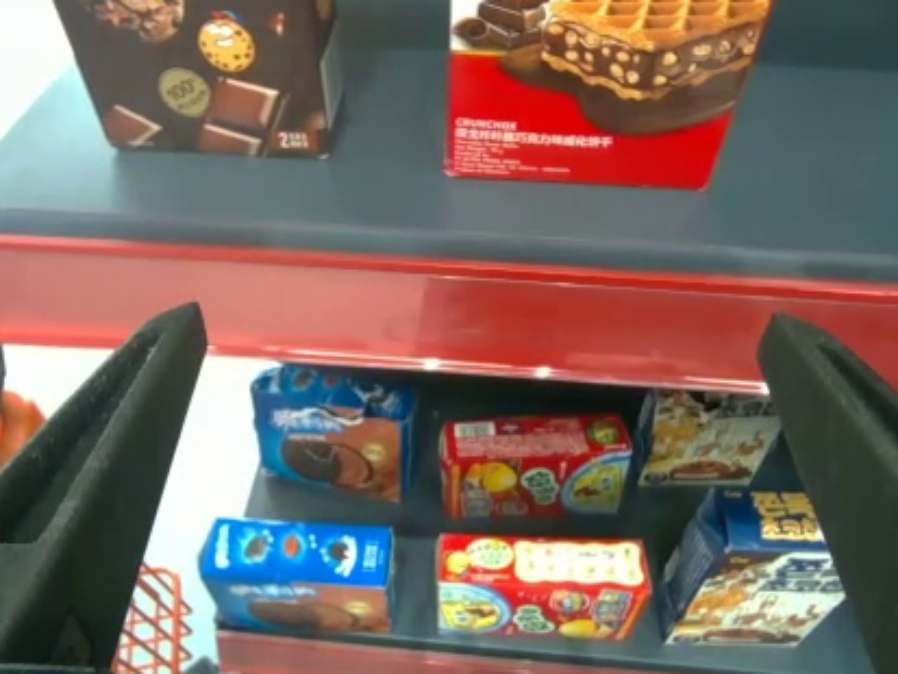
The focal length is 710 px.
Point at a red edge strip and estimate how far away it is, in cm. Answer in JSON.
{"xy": [320, 662], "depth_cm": 54.4}
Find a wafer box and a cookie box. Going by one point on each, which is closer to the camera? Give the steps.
Wafer box: at (601, 61), depth: about 21.9 cm
Cookie box: at (522, 585), depth: about 49.7 cm
Depths: 21.9 < 49.7
Closer: wafer box
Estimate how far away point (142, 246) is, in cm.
24.1
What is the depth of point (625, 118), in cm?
23.3
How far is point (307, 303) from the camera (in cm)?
24.8
